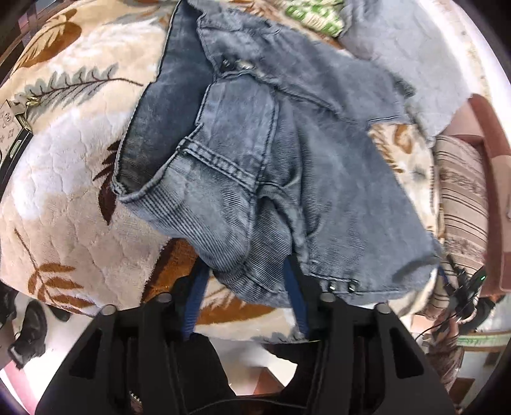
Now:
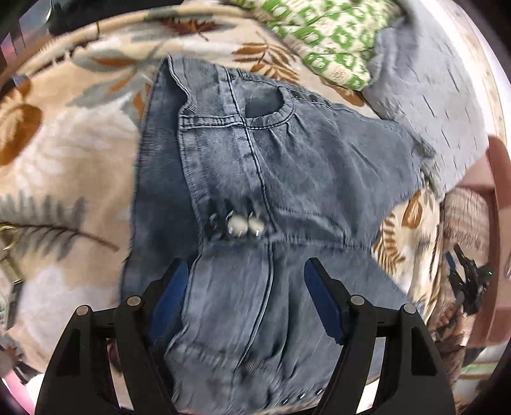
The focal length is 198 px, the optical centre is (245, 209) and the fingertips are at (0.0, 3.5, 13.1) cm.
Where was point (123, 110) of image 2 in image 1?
[151, 24]
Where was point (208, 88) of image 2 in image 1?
[215, 14]
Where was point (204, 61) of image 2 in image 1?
[211, 1]
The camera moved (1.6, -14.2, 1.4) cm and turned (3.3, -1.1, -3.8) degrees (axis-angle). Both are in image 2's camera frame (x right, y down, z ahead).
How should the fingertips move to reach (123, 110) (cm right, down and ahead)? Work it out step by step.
Same point in image 1: (151, 24)
Lens distortion: too large to triangulate
Depth by eye ~ 14.8 cm
Right of the camera ~ -11.9 cm
Down from the camera ~ -9.7 cm
From the fingertips = (right, down, depth) - fingertips = (-11.9, -9.7, 14.8) - (0.0, 3.5, 13.1) = (-11.9, -13.2, 1.7) cm
Between the fingers? no
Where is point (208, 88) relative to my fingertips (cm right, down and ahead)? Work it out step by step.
Same point in image 1: (215, 14)
Lens distortion: too large to triangulate
Depth by eye ~ 16.9 cm
Right of the camera ~ -3.7 cm
Down from the camera ~ -12.1 cm
From the fingertips = (right, down, depth) - fingertips = (-3.7, -12.1, 16.9) - (0.0, 3.5, 13.1) = (-3.7, -15.6, 3.8) cm
Between the fingers? no
